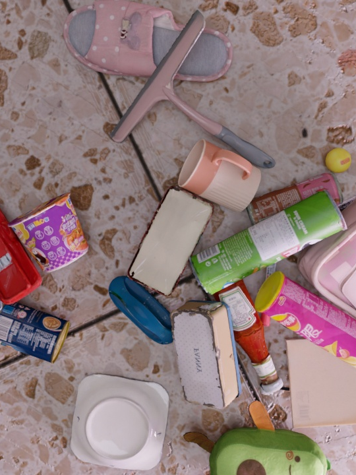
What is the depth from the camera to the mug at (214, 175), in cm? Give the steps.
Edges: (184, 161), (256, 192)
True span across the line of sight ≈ 12.2 cm
Span in pixels = √((256 - 184)² + (192 - 161)²) = 78 px
Focal length ≈ 600 px
Distance = focal length · true span / span in pixels = 600 · 12.2 / 78 = 93.8 cm
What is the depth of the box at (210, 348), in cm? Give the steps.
Edges: (197, 300), (214, 408)
True span across the line of sight ≈ 17.6 cm
Span in pixels = √((214 - 197)² + (408 - 300)²) = 109 px
Distance = focal length · true span / span in pixels = 600 · 17.6 / 109 = 96.9 cm
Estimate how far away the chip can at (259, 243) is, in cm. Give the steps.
Edges: (196, 278), (338, 207)
True span across the line of sight ≈ 24.3 cm
Span in pixels = √((338 - 196)² + (278 - 207)²) = 159 px
Distance = focal length · true span / span in pixels = 600 · 24.3 / 159 = 91.7 cm
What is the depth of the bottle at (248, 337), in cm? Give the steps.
Edges: (228, 285), (278, 390)
True span across the line of sight ≈ 19.3 cm
Span in pixels = √((278 - 228)² + (390 - 285)²) = 116 px
Distance = focal length · true span / span in pixels = 600 · 19.3 / 116 = 99.8 cm
